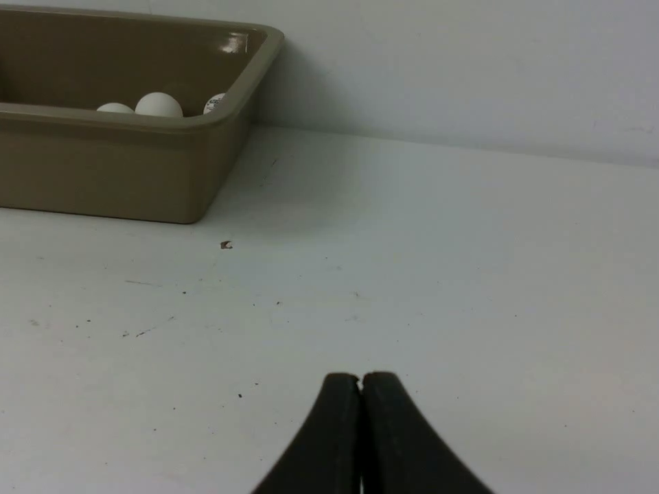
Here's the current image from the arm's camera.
[request] Which object, the point at 319,309 or the point at 510,228, has more distance to the camera?
[reply] The point at 510,228, I'd say.
[request] Where along the depth axis is the point at 423,111, counting from the camera?
[reply] The depth is 57.4 centimeters.
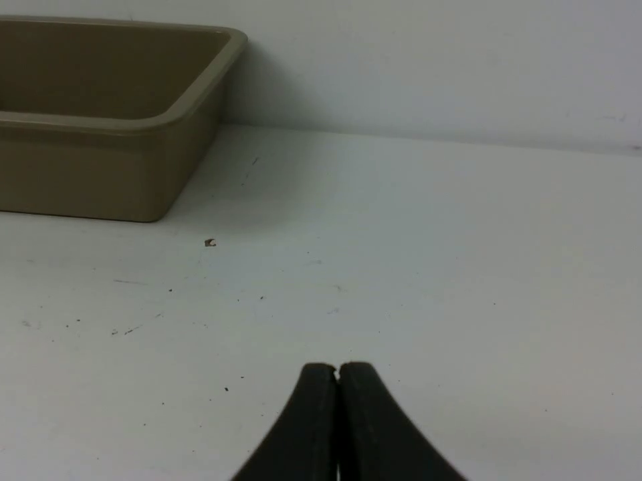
[request] Which object, the point at 21,429 or the point at 307,431, has more distance to the camera?
[reply] The point at 21,429, I'd say.
[request] Where along the depth axis is the point at 345,288, counting from the camera?
[reply] The depth is 39.2 centimeters.
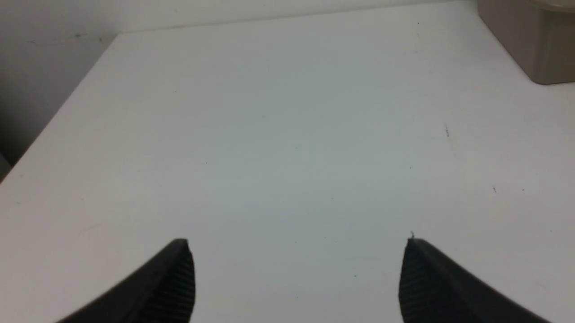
[request] Which object, the point at 365,69 or the point at 254,211, has more distance to the camera?
[reply] The point at 365,69, I'd say.
[request] Where along the depth axis is the point at 2,195, counting from the camera?
[reply] The depth is 33.7 centimeters.
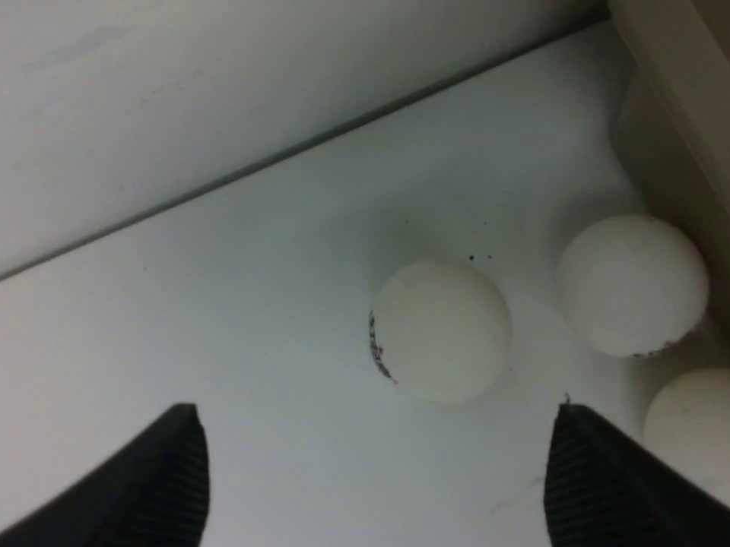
[request] Which object, the point at 637,267 or the point at 216,286, has more distance to the camera?
[reply] The point at 216,286, I'd say.
[request] Where along the depth axis is the point at 169,286, counting from the camera?
[reply] The depth is 21.0 centimeters.
